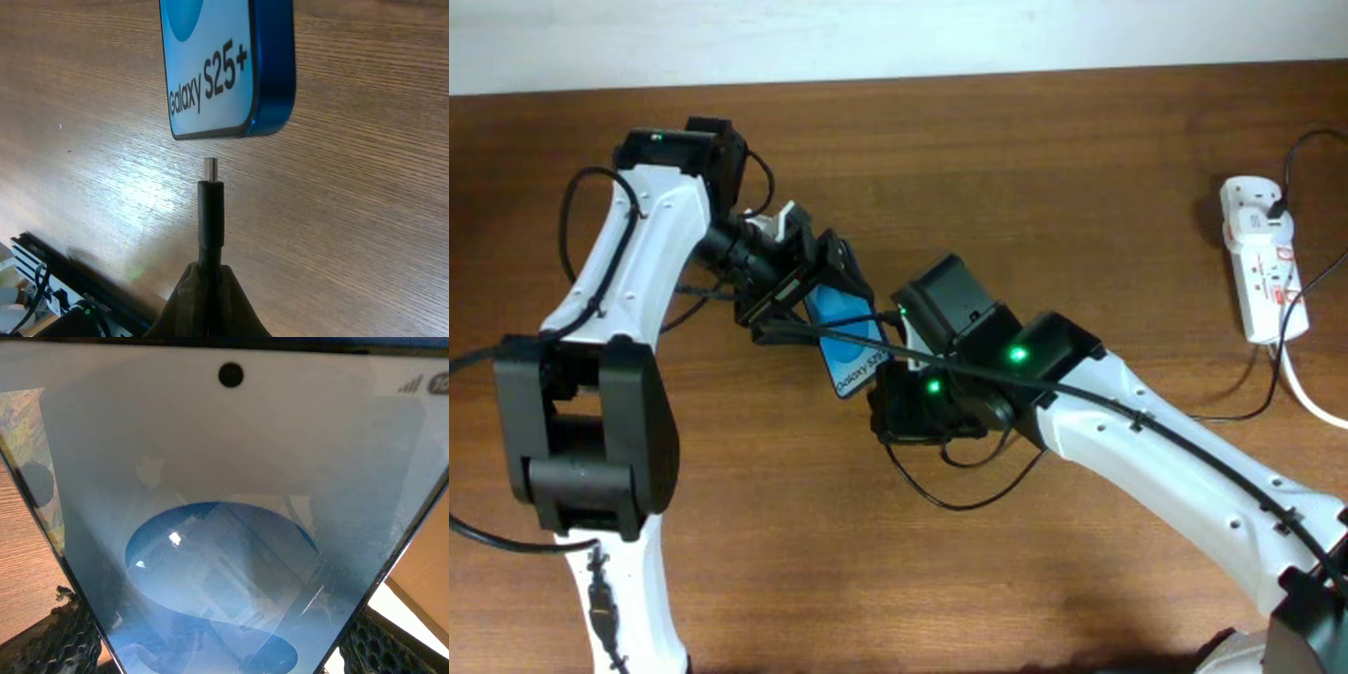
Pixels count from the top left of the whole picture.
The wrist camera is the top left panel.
Input: What is the distance between the camera and the charger plug located at [211, 210]?
1) 59 mm
2) 87 mm
3) 128 mm
4) 188 mm
Output: 2
Input: Which is closer: point [226, 280], point [156, 135]?
1) point [156, 135]
2) point [226, 280]
Output: 2
Input: I need to know which is nearer the camera, point [379, 41] or point [316, 136].
1) point [316, 136]
2) point [379, 41]
Output: 2
